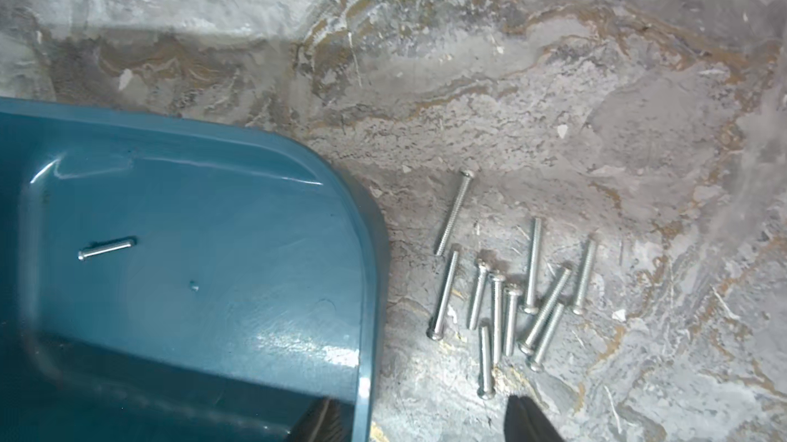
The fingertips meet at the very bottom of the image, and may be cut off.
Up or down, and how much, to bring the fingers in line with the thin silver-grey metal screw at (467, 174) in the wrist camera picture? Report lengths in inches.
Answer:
Jog 0.7 inches up.
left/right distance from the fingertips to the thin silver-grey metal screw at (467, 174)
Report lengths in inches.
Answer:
That's 0.7 inches right.
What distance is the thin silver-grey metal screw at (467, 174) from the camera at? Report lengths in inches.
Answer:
It's about 7.3 inches away.
